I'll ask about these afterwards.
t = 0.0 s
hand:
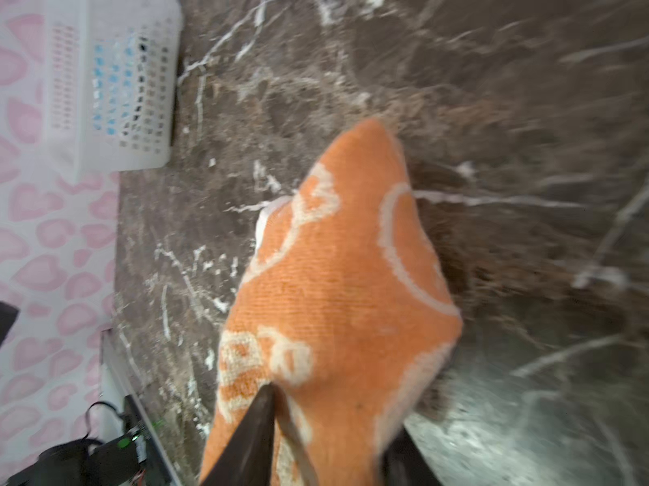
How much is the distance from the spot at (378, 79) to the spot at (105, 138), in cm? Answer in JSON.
{"answer_cm": 30.2}
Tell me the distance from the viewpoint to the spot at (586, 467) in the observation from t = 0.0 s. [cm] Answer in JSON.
{"answer_cm": 11.5}
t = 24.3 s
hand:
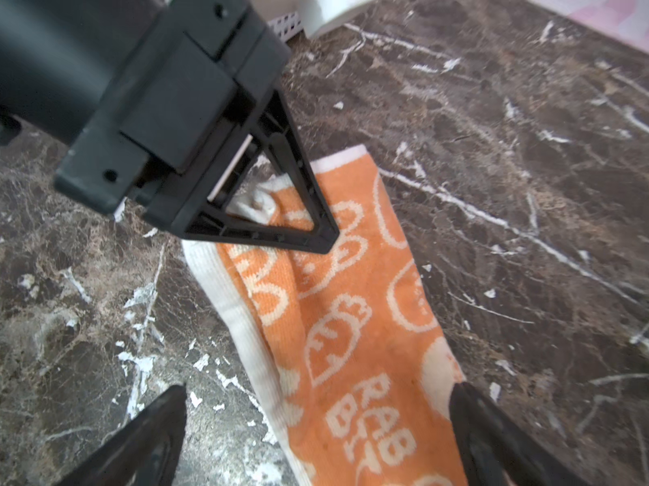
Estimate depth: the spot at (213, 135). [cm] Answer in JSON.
{"answer_cm": 9.2}
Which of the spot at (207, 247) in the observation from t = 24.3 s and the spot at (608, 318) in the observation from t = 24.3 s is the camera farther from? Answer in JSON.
{"answer": "spot at (608, 318) in the observation from t = 24.3 s"}
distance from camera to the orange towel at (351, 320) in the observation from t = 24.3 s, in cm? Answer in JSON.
{"answer_cm": 17.5}
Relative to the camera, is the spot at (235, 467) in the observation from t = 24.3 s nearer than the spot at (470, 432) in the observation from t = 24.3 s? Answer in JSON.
{"answer": false}
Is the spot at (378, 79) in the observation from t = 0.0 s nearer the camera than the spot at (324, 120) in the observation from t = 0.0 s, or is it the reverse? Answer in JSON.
{"answer": "spot at (378, 79) in the observation from t = 0.0 s"}
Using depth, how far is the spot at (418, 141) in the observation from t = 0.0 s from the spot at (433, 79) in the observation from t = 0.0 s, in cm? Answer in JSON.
{"answer_cm": 3.1}
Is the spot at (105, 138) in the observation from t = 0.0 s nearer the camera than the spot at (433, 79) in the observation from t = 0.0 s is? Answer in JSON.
{"answer": false}
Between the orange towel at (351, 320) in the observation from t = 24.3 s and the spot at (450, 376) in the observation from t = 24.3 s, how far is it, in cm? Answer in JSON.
{"answer_cm": 7.6}
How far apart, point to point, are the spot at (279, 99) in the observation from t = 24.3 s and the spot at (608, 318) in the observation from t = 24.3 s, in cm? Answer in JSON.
{"answer_cm": 28.6}
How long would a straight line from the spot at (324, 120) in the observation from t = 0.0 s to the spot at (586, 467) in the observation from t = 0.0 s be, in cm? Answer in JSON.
{"answer_cm": 22.1}
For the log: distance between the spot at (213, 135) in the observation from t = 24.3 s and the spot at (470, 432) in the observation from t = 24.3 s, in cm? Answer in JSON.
{"answer_cm": 12.0}
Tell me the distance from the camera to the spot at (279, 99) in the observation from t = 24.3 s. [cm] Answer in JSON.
{"answer_cm": 10.2}
